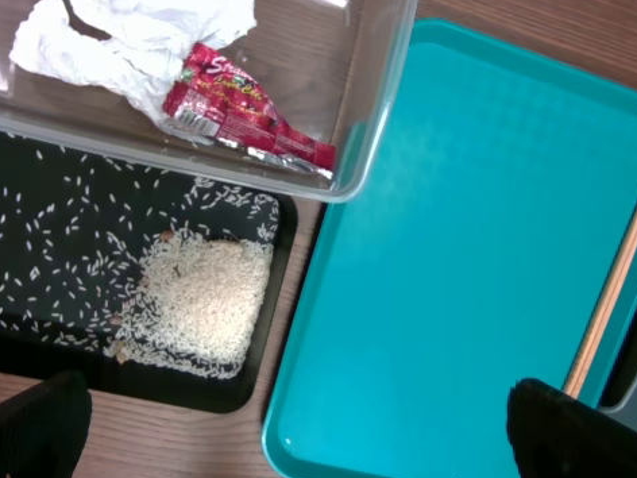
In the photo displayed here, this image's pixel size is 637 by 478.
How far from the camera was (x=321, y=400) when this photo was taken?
396 mm

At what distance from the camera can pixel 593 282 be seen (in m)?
0.417

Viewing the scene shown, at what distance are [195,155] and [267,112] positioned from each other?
64 mm

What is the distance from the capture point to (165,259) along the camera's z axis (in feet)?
1.164

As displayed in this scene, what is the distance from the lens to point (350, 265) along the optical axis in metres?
0.379

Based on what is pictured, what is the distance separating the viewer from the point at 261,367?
15.00 inches

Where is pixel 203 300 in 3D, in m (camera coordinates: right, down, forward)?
(-0.097, 0.052, 0.364)

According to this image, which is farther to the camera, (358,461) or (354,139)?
(358,461)

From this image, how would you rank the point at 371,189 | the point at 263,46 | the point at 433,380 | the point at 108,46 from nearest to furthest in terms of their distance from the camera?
the point at 108,46 < the point at 263,46 < the point at 371,189 < the point at 433,380

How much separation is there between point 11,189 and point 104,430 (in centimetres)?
21.6

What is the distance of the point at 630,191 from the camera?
0.409 metres

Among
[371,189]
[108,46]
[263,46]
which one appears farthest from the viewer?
[371,189]

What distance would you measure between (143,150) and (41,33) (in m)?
0.128

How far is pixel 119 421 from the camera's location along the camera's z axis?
1.226ft

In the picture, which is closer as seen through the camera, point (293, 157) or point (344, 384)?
point (293, 157)

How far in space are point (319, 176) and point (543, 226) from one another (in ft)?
0.714

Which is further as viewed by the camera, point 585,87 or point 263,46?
point 585,87

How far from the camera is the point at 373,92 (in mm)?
275

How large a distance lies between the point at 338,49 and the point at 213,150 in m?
0.128

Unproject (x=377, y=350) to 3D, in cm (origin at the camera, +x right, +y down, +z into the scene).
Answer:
(5.2, 10.0, 39.6)

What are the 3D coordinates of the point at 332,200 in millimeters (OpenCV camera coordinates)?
(8, -24, 275)

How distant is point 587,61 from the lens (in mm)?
385

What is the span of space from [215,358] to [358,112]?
0.235 metres
